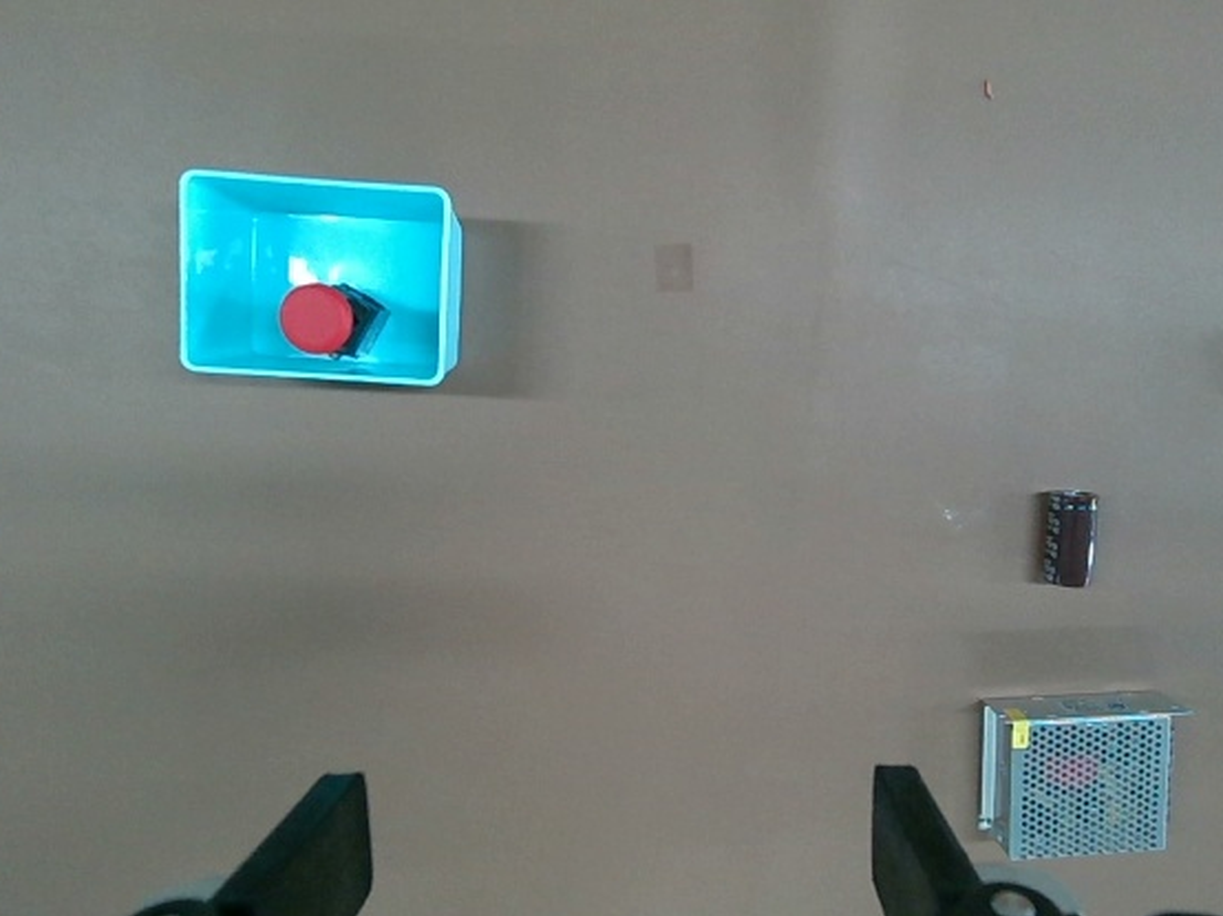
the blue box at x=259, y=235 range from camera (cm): 53
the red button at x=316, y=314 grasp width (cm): 4
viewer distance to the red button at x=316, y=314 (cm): 46
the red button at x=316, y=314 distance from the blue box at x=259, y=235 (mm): 113
